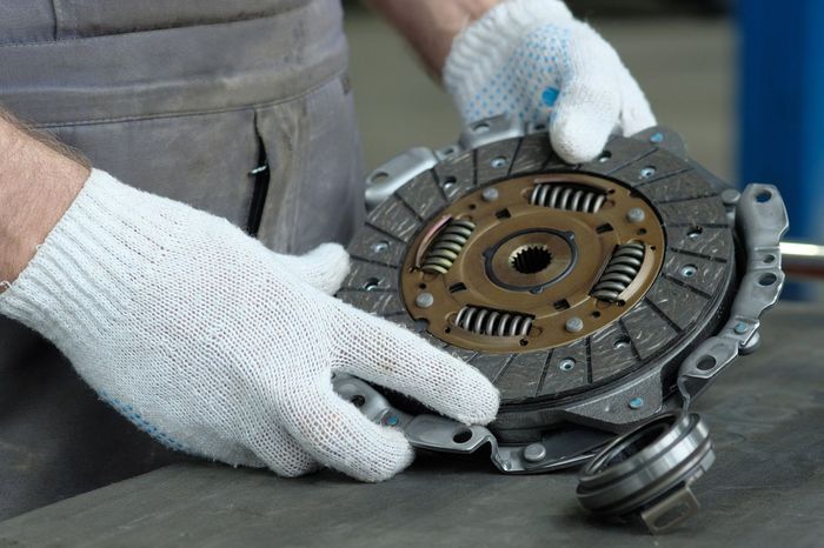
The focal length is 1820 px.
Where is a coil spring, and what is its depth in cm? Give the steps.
Pixel: (493, 322)
Edge pixels: (456, 318), (531, 326)
Apparent span = √((531 − 456)² + (326 − 318)²) = 75 px
Real span ≈ 4.1 cm
Depth = focal length × real span / apparent span = 1820 × 4.1 / 75 = 99.5 cm
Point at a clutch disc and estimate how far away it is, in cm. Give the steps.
Pixel: (570, 300)
Edge pixels: (369, 205), (722, 367)
Apparent span = √((722 − 369)² + (367 − 205)²) = 388 px
Real span ≈ 21.0 cm
Depth = focal length × real span / apparent span = 1820 × 21.0 / 388 = 98.5 cm
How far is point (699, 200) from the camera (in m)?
1.006
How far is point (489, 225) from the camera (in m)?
1.043
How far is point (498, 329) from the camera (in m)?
0.978
